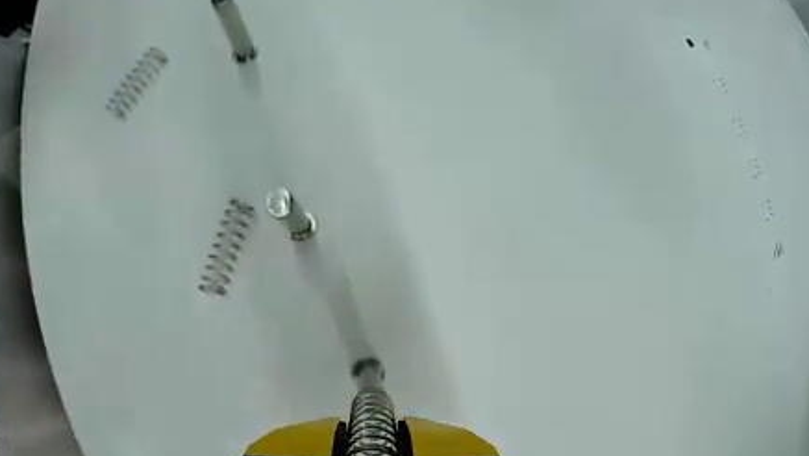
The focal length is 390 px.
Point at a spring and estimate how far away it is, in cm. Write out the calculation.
Location: (237, 215)
Opposite edges: (210, 293), (242, 202)
Size in pixels = √((242 − 210)² + (293 − 202)²) = 96 px
Actual size ≈ 5.3 cm
Distance = focal length × actual size / size in pixels = 390 × 5.3 / 96 = 21.5 cm
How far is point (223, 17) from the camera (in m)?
0.177
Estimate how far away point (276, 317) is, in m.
0.204
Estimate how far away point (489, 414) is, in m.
0.198
